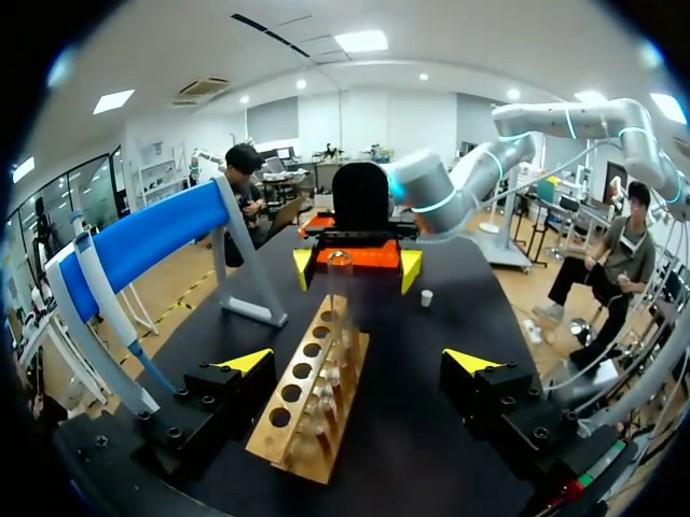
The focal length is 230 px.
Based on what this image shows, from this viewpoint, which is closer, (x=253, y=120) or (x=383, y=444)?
(x=383, y=444)

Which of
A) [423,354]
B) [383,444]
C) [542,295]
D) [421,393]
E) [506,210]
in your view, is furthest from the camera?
[506,210]

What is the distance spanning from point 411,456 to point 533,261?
2.667 m

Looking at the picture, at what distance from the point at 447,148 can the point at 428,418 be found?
5418mm

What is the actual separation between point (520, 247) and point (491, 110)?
12.351 ft

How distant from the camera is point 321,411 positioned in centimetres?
24.4

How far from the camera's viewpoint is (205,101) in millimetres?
2892

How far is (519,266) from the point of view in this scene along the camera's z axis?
199.4cm

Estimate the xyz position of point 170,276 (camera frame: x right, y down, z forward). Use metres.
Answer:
(-2.140, 0.078, 2.012)

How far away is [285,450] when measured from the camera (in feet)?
0.475

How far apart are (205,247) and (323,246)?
313.2 centimetres

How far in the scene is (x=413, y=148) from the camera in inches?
176.57

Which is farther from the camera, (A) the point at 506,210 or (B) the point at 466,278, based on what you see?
(A) the point at 506,210

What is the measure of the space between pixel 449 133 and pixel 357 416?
5491mm

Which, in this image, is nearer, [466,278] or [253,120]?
[466,278]

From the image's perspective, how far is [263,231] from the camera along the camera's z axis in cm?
140.4

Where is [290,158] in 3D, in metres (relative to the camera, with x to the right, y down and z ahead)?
(-1.583, -2.689, 4.937)

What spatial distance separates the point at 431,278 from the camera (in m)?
0.522

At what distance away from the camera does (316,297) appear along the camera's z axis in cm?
47.0

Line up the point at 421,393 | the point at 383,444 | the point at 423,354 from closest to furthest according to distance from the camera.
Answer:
1. the point at 383,444
2. the point at 421,393
3. the point at 423,354

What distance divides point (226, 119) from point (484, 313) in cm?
643.3

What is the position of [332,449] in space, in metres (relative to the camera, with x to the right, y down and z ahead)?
(-0.026, 0.205, 0.200)

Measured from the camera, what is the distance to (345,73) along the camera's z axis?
297.9 centimetres
